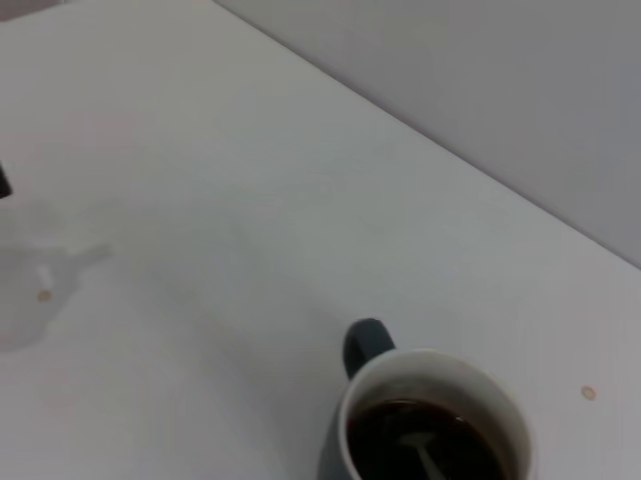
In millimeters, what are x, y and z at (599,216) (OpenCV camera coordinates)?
(188, -17, 423)

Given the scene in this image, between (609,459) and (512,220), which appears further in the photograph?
(512,220)

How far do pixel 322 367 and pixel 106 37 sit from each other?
40.7cm

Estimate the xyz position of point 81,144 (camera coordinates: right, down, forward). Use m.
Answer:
(-0.191, -0.076, 0.475)

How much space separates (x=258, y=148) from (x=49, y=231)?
0.542 ft

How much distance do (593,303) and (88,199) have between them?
0.352m

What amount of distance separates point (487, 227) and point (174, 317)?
22.6 centimetres

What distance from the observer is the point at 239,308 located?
0.379m

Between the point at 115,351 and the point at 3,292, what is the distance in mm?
87

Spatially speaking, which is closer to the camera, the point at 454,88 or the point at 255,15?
the point at 454,88

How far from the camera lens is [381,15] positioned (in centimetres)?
47.6

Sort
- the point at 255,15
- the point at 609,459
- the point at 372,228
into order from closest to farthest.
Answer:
the point at 609,459 → the point at 372,228 → the point at 255,15

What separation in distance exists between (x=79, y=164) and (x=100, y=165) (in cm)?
1.5

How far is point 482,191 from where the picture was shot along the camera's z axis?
0.463 metres

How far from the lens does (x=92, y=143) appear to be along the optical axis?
1.565 ft

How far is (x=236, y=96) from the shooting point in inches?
20.85

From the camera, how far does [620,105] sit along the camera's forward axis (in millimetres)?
367

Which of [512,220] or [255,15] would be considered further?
[255,15]

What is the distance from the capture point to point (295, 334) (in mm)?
369

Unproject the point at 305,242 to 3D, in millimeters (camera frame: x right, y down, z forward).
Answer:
(-15, 1, 420)

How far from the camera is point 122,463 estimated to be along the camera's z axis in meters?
0.312

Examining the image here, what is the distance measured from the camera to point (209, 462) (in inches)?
12.38

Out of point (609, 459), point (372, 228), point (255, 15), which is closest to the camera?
point (609, 459)
